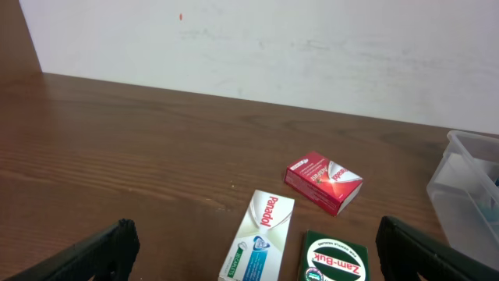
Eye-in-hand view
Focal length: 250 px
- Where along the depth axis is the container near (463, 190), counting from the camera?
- 29.9 centimeters
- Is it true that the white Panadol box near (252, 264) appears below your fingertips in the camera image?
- Yes
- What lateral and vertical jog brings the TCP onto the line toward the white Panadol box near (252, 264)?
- Right by 0.1 centimeters and down by 13.1 centimeters
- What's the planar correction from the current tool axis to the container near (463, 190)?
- Right by 25.4 centimeters and down by 11.2 centimeters
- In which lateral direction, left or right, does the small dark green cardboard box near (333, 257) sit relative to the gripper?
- Right
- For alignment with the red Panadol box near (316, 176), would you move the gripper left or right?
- Right
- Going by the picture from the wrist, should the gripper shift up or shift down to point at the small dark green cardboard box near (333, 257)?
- Down
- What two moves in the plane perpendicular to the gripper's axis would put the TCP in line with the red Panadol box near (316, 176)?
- Right by 8.9 centimeters and down by 12.3 centimeters
